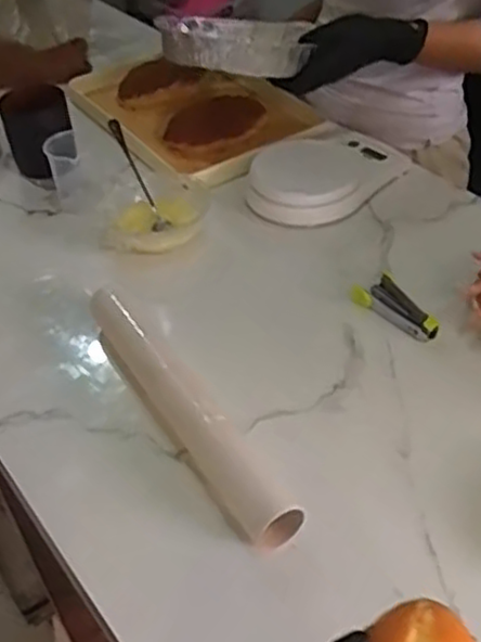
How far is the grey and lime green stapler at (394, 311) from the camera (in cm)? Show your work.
Edges: (353, 286), (436, 335)
Physical span ~ 9.4 cm
Span in the image = sqrt((436 - 353)**2 + (335 - 286)**2) = 96 px
Focal length ~ 760 px
Distance = focal length * physical span / span in the image = 760 * 9.4 / 96 = 74.4 cm
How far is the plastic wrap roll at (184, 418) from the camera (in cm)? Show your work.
Edges: (90, 300), (287, 541)
Physical span ~ 26.7 cm
Span in the image = sqrt((287 - 90)**2 + (541 - 300)**2) = 311 px
Distance = focal length * physical span / span in the image = 760 * 26.7 / 311 = 65.2 cm
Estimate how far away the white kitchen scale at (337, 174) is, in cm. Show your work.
Edges: (246, 184), (410, 167)
Physical span ~ 19.7 cm
Span in the image = sqrt((410 - 246)**2 + (184 - 167)**2) = 165 px
Distance = focal length * physical span / span in the image = 760 * 19.7 / 165 = 90.7 cm
